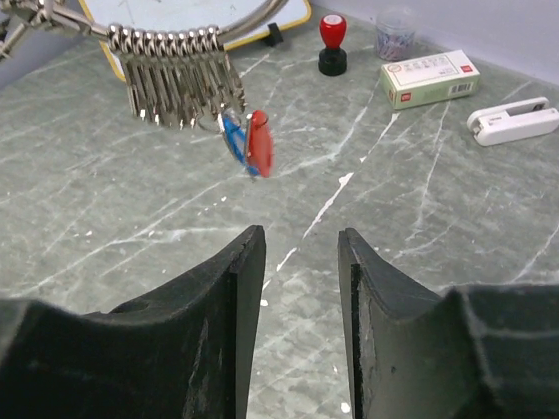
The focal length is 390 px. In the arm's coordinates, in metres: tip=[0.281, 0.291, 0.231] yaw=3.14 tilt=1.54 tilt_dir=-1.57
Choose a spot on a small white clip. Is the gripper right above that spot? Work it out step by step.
Small white clip: pixel (510, 122)
Going straight down, the gripper lands at: (325, 370)
Gap right in the image ≈ 0.218 m
Gap up in the image ≈ 0.257 m
Image right, in the arm's axes = (cos(yaw), sin(yaw)) = (cos(3.14), sin(3.14)) = (-1.000, 0.002)
Image up, in the arm's axes = (-sin(yaw), cos(yaw)) = (-0.002, -1.000)
Move = gap right × image right + gap up × image up = 0.218 × (-1.000, 0.002) + 0.257 × (-0.002, -1.000) = (-0.219, -0.257) m
Target = tip + move = (0.281, 0.291) + (-0.219, -0.257) = (0.062, 0.034) m
Distance to move = √((-0.219)² + (-0.257)²) = 0.338 m
Lined up (within 0.02 m)? 0.338 ≥ 0.02, so no
